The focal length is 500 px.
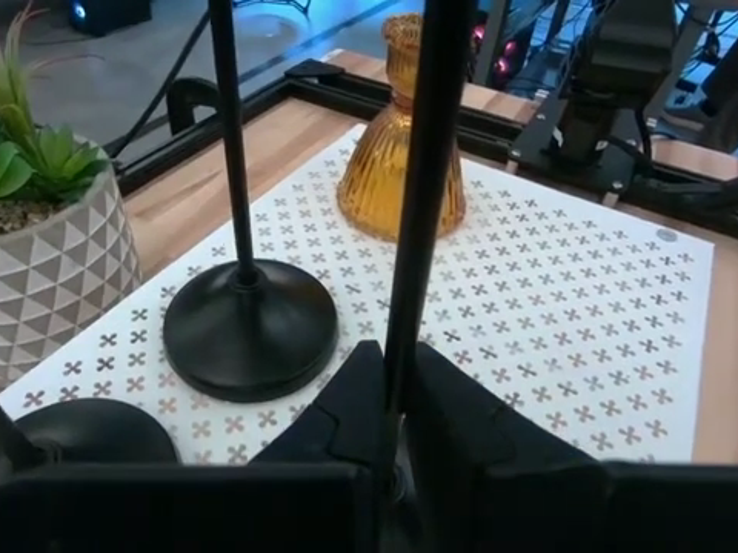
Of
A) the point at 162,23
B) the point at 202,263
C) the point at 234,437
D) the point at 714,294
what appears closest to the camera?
the point at 234,437

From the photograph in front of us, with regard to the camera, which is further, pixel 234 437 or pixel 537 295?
pixel 537 295

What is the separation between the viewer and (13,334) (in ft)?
0.914

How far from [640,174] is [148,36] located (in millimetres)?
3274

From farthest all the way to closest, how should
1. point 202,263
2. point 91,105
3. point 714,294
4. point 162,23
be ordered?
1. point 162,23
2. point 91,105
3. point 714,294
4. point 202,263

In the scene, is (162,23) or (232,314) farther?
(162,23)

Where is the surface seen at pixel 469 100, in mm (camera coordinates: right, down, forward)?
(151, -265, 758)

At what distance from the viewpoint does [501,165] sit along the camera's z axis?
0.623 meters

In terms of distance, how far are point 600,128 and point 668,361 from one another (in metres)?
0.371

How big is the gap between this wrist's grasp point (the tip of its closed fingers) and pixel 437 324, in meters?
0.121

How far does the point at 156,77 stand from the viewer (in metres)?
2.597

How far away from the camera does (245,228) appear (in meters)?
0.170

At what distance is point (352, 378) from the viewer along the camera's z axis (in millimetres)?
85

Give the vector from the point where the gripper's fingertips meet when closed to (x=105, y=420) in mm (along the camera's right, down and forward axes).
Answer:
(-91, 26, 46)

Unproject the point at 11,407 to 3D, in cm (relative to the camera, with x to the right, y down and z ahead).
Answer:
(-12.6, 4.7, 16.9)

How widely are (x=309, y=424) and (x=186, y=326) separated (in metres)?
0.138

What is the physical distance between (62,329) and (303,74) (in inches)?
23.08

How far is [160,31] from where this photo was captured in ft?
10.254

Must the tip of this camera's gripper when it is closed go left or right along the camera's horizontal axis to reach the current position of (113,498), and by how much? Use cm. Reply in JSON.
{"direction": "left", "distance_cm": 2.4}

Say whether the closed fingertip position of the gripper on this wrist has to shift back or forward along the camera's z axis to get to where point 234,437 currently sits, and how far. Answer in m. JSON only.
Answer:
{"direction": "forward", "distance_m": 0.066}

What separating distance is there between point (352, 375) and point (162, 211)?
0.481 metres

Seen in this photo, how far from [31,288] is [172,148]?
0.318 metres

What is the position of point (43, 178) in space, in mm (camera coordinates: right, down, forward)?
(-189, -57, 280)

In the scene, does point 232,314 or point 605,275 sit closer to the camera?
point 232,314

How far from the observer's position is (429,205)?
69 mm

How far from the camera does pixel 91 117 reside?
87.15 inches

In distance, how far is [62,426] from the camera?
14.6 centimetres
